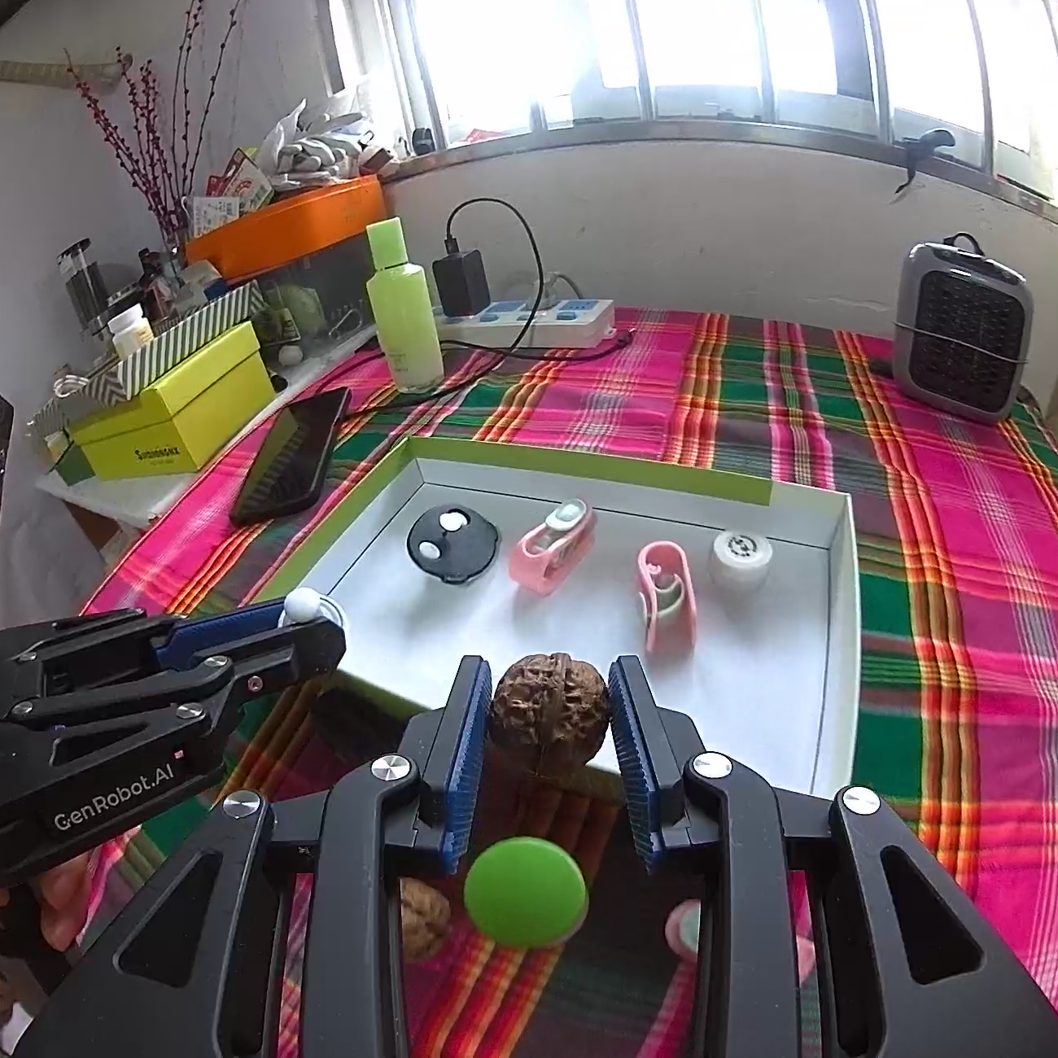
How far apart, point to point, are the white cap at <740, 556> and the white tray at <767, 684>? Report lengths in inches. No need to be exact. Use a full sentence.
The distance of the white cap at <740, 556> from the white tray at <767, 684> is about 2 inches.
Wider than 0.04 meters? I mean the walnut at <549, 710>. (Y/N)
N
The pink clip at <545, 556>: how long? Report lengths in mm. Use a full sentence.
The real-world length of the pink clip at <545, 556> comes to approximately 47 millimeters.
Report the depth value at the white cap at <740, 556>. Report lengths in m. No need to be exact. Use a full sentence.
From where the picture was taken, the white cap at <740, 556> is about 0.20 meters away.
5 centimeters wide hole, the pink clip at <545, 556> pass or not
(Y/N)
Y
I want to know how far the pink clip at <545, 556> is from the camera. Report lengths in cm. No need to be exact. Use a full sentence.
The distance from the camera to the pink clip at <545, 556> is 22 centimeters.
